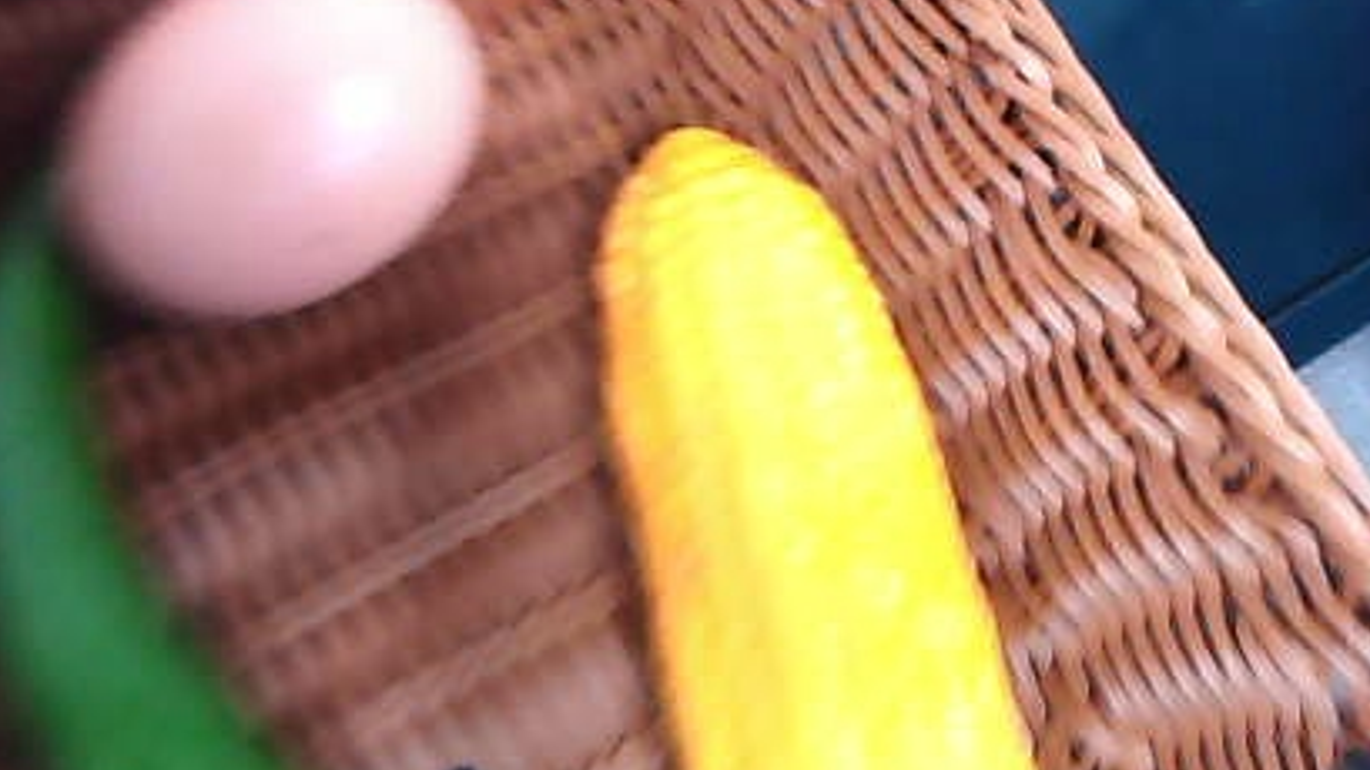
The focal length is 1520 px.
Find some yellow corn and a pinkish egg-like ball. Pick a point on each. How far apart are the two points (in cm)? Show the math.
Yellow corn: pixel (825, 738), depth ≈ 19.4 cm
Pinkish egg-like ball: pixel (276, 128), depth ≈ 21.0 cm
Difference in the image plane ≈ 11.1 cm
Depth difference = 21.0 - 19.4 = 1.6 cm
Straight-line distance = √(difference in the image plane² + depth difference²) = √(11.1² + 1.6²) = 11.2 cm
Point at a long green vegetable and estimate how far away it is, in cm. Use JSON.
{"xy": [102, 674], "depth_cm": 19.2}
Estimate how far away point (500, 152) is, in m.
0.257
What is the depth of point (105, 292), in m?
0.220
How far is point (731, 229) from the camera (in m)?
0.220
